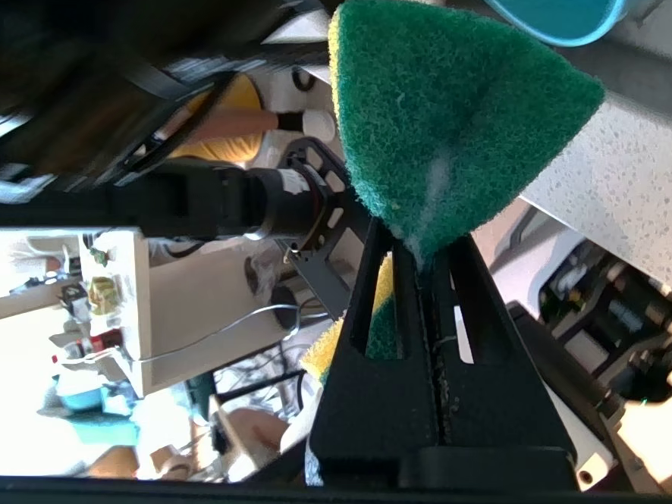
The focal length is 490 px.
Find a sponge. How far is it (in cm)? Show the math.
Position in the image: (463, 104)
Endpoints: (341, 5), (523, 187)
Apparent size = sqrt((523 - 341)^2 + (187 - 5)^2) = 257 px
Actual size: about 5.1 cm
Distance = focal length * actual size / apparent size = 490 * 5.1 / 257 = 9.7 cm
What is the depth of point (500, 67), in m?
0.10
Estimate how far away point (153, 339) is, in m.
1.71
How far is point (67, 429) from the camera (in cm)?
375.7
